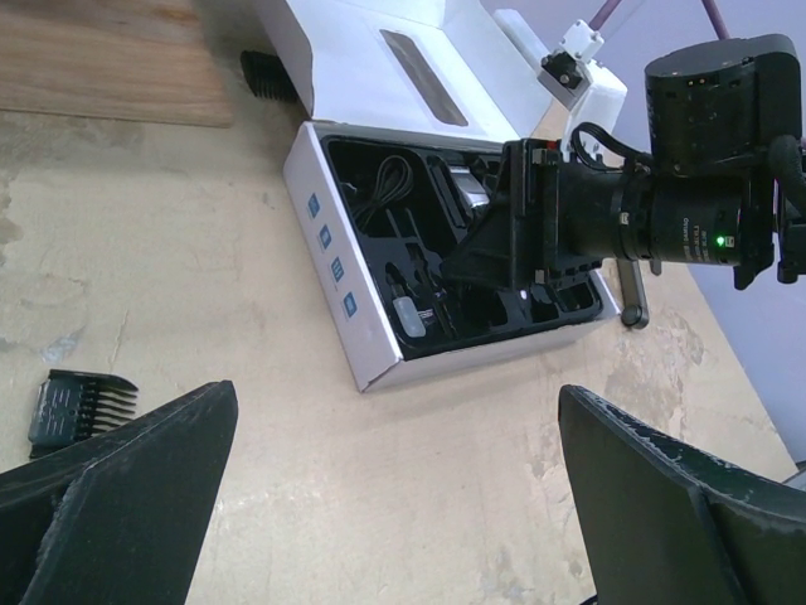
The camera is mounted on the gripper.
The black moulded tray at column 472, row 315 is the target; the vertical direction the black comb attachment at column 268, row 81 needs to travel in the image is down.
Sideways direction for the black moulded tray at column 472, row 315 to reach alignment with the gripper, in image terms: left.
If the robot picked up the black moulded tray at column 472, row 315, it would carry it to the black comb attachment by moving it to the left in the frame.
